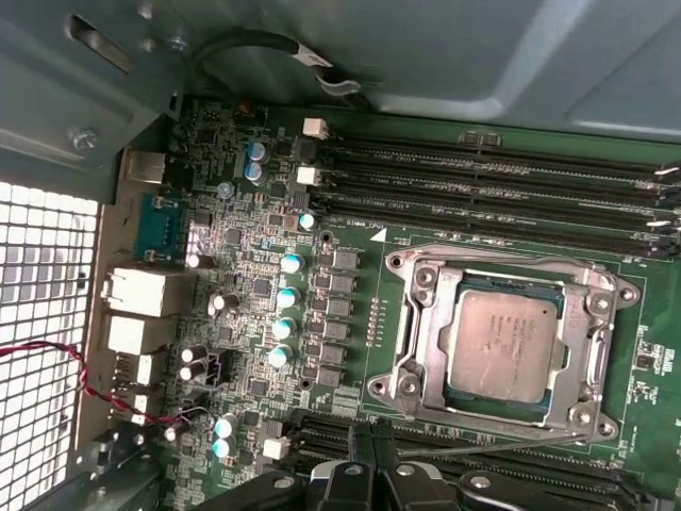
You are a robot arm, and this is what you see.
**Is the spot at 445,89 nearer than 100 mm to the camera or not? Answer yes or no.**
No

**whats closer to the camera the spot at 426,327 or the spot at 388,449**
spot at 388,449

**I need the actual distance from the spot at 388,449 to the spot at 363,169, not the on-screen one. (in mm) Roughly is fine. Leave out the unit.**
113

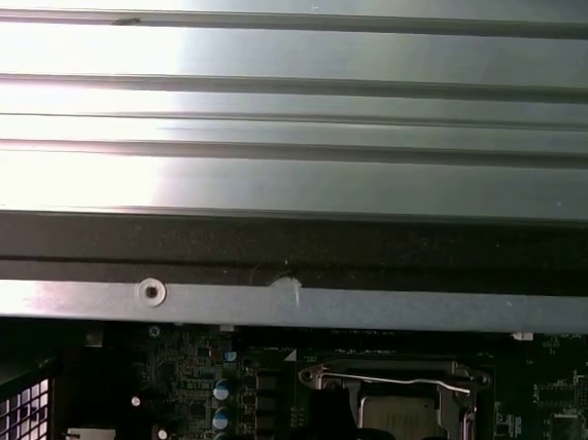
**Is the spot at 557,138 nearer than 400 mm to the camera or not? Answer yes or no.**
Yes

**I need the actual distance from the spot at 28,168 to the spot at 534,312, not the on-screen one. (in mm) Roughly is fine. Leave out the unit.**
281

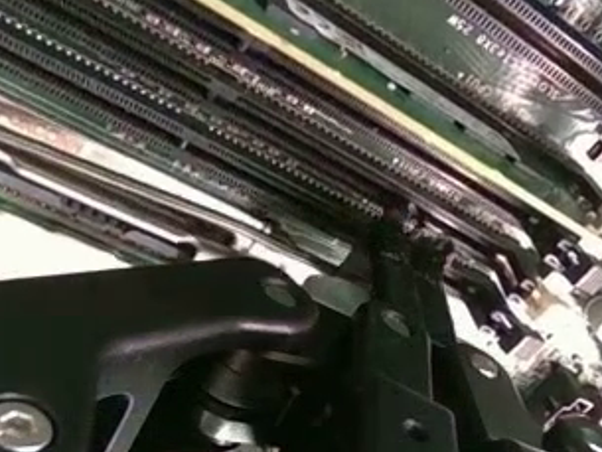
**Is the spot at 44,263 nearer than 60 mm to the camera or not? Answer yes or no.**
No

**I need the actual distance from the spot at 567,283 to the spot at 164,64, not the on-screen one. (in mm) Roughly is fine. Leave out the unit.**
88

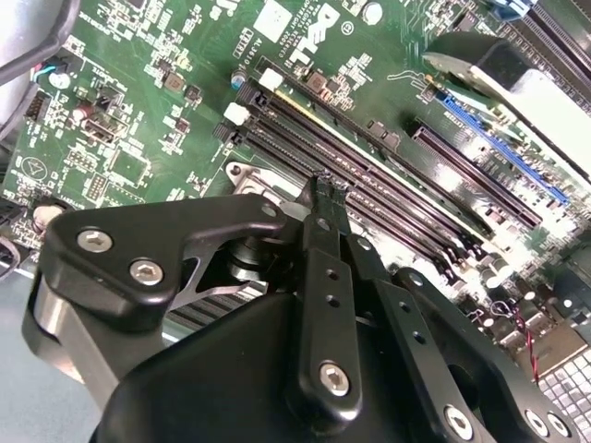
**Is the spot at 465,276 nearer than 300 mm to the camera or not? Answer yes or no.**
Yes

**I need the actual distance from the spot at 465,276 to the spot at 517,357, not the on-screen one. (in mm) Roughly is fine. Leave out the unit.**
80

